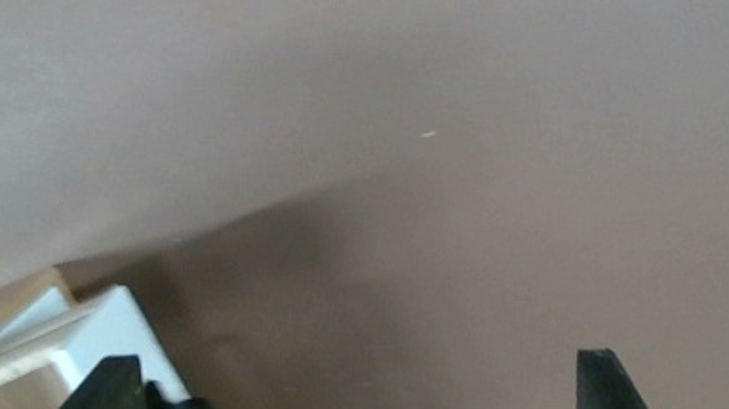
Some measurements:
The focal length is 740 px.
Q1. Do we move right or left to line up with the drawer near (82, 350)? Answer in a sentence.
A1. From the hand's current position, the drawer near (82, 350) is to the left.

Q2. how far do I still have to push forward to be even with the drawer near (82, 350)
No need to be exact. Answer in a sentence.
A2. Ignoring sideways offset, the drawer near (82, 350) is ahead of the fingertips along the tool axis by 23 cm.

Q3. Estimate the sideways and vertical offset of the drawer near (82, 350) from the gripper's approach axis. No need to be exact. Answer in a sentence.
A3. To center the drawer near (82, 350) on the tool axis, the gripper moves 17 cm to the left and 11 cm down.

